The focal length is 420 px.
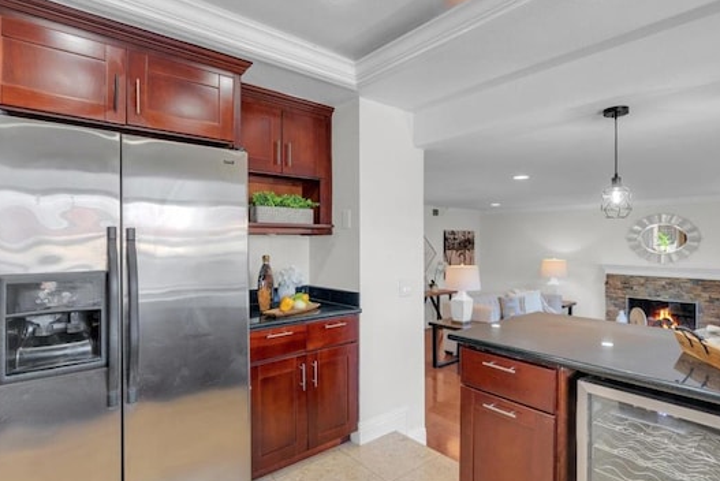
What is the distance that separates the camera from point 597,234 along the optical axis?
767 centimetres

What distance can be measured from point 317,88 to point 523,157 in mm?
2275

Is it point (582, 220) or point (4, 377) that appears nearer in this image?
point (4, 377)

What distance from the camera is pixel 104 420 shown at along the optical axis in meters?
1.78

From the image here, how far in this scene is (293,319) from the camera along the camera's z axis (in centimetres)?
255

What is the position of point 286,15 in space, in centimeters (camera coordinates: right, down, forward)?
(-36, -112, 211)

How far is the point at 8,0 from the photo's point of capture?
1.69 metres

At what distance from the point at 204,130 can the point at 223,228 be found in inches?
19.9

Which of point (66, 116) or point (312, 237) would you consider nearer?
point (66, 116)

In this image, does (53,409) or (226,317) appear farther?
(226,317)

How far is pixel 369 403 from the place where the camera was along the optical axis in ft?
9.58

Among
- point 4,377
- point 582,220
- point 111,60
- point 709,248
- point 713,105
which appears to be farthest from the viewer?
point 582,220

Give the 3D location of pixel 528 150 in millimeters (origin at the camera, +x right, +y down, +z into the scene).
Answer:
(1538, -815, 3709)

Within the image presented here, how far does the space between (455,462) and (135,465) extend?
181cm

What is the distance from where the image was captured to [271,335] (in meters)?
2.46

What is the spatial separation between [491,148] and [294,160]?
5.68 ft

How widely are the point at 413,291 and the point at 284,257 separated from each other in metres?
1.01

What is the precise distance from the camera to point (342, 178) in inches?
118

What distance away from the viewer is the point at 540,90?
2.30m

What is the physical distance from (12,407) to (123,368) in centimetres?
36

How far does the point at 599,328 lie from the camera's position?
2.10 metres

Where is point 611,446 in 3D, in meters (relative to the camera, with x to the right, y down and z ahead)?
(1.00, 0.82, 1.58)

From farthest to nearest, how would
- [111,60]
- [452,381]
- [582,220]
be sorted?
[582,220], [452,381], [111,60]
